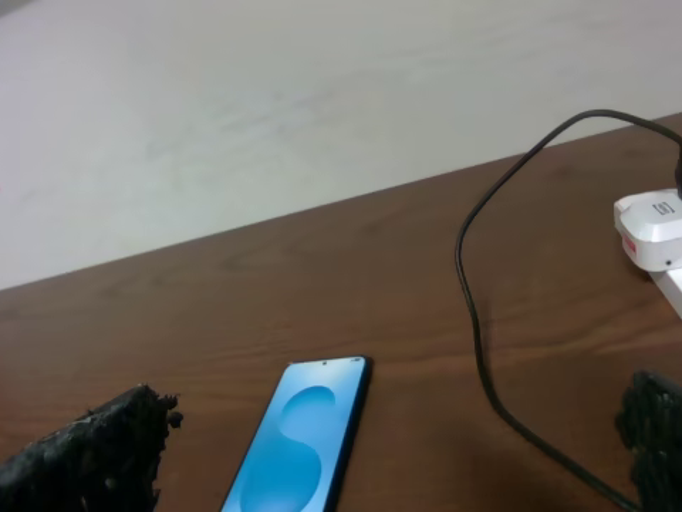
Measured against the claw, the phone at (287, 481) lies left.
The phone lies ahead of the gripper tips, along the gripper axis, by 12.9 cm.
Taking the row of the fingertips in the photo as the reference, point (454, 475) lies below it.
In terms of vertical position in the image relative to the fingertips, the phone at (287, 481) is further down.
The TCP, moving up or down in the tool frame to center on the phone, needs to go 17.6 cm down.
